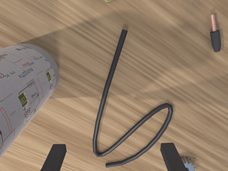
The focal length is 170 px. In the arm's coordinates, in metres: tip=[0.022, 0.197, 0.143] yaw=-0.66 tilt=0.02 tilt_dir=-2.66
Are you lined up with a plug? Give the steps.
Plug: pixel (215, 35)
Spot straight below the gripper: (113, 97)
Offset right in the picture ≈ 0.108 m
Offset up in the picture ≈ 0.076 m
Picture right, in the arm's axes = (cos(yaw), sin(yaw)) = (cos(-0.66), sin(-0.66)) = (0.790, -0.613)
Picture up, in the arm's axes = (-sin(yaw), cos(yaw)) = (0.613, 0.790)
Move = offset right * picture right + offset up * picture up = 0.108 * (0.790, -0.613) + 0.076 * (0.613, 0.790) = (0.132, -0.006) m
New position = tip + move = (0.022, 0.197) + (0.132, -0.006) = (0.154, 0.191) m
Distance to move = sqrt(0.132^2 + (-0.006)^2) = 0.132 m
Lined up (within 0.02 m)? 0.132 >= 0.02, so no
